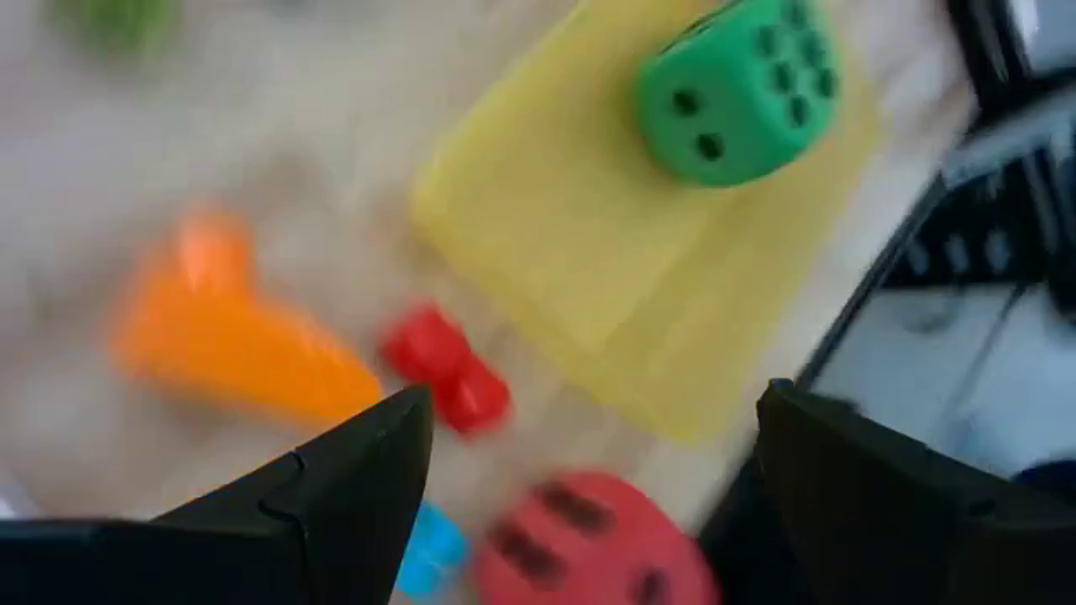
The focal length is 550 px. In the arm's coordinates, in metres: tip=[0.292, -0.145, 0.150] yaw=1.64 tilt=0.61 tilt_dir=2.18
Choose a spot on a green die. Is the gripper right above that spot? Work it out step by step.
Green die: at (737, 91)
Where the gripper would land: (399, 342)
Offset right in the picture ≈ 0.153 m
Offset up in the picture ≈ 0.117 m
Picture right, in the arm's axes = (cos(yaw), sin(yaw)) = (cos(1.64), sin(1.64)) = (-0.069, 0.998)
Picture up, in the arm's axes = (-sin(yaw), cos(yaw)) = (-0.998, -0.069)
Move = offset right · picture right + offset up · picture up = 0.153 · (-0.069, 0.998) + 0.117 · (-0.998, -0.069) = (-0.127, 0.145) m
New position = tip + move = (0.292, -0.145) + (-0.127, 0.145) = (0.165, 0.000) m
Distance to move = √((-0.127)² + 0.145²) = 0.193 m
Lined up (within 0.02 m)? 0.193 ≥ 0.02, so no
